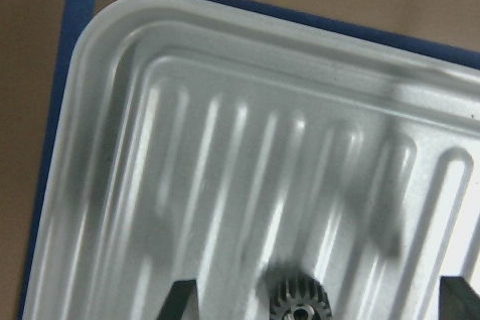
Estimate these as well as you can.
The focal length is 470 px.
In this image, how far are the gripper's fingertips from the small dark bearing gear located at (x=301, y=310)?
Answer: 8 mm
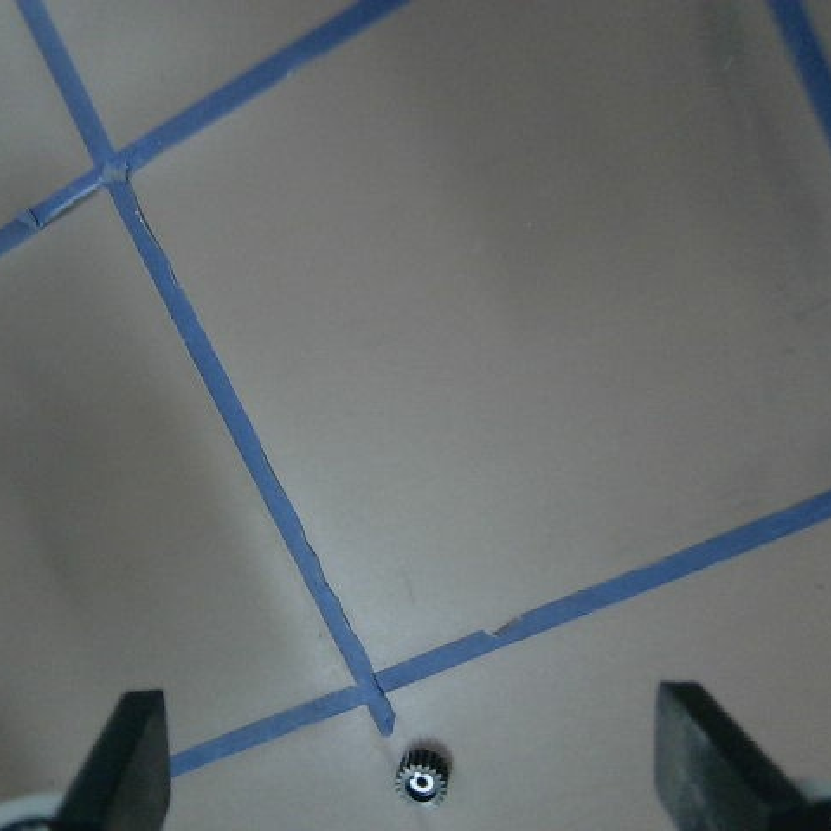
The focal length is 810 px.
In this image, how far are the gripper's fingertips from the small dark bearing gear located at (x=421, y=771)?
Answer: 203 mm
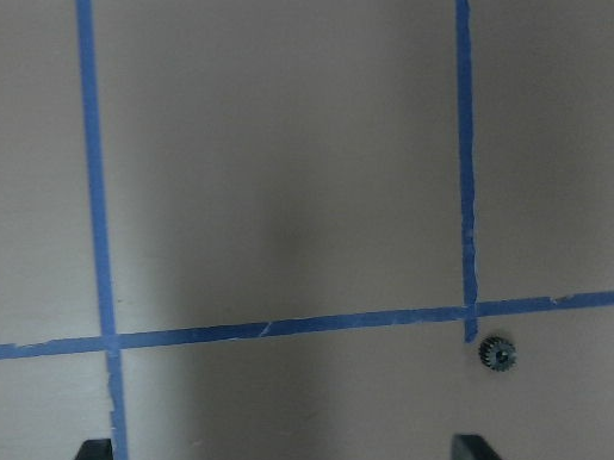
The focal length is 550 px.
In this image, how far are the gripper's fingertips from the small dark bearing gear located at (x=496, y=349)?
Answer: 271 mm
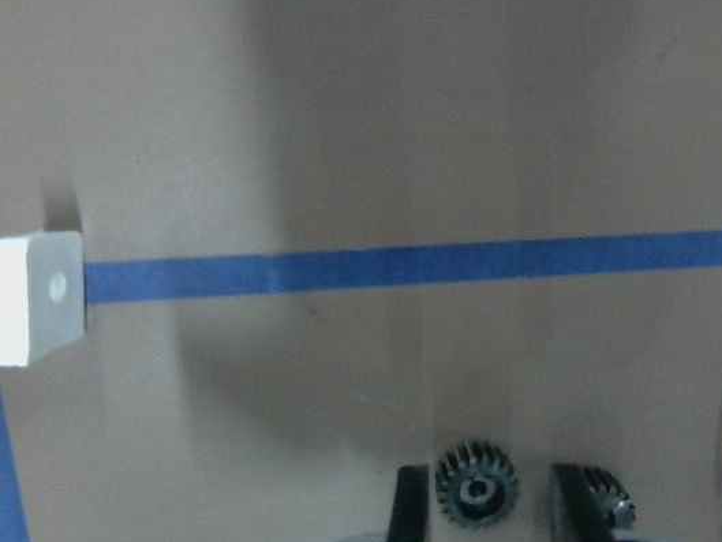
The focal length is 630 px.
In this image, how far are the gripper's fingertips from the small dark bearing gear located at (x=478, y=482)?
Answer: 14 mm
